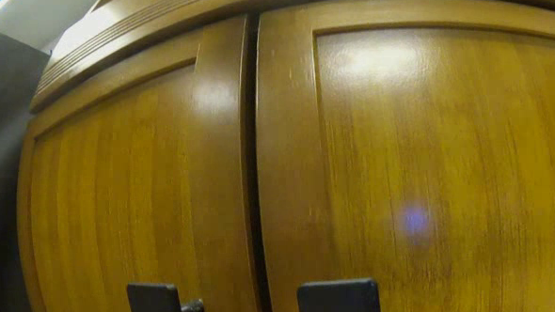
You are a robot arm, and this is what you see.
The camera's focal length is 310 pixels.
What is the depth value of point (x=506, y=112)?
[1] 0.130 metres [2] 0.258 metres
1
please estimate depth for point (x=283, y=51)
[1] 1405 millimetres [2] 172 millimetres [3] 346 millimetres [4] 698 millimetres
2
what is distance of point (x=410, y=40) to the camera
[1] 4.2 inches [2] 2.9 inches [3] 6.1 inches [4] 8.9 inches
3
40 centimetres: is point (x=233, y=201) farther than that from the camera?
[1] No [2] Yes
1
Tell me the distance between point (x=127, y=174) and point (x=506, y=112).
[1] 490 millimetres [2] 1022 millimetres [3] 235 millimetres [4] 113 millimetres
3
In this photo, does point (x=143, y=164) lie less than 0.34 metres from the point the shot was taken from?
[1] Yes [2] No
1
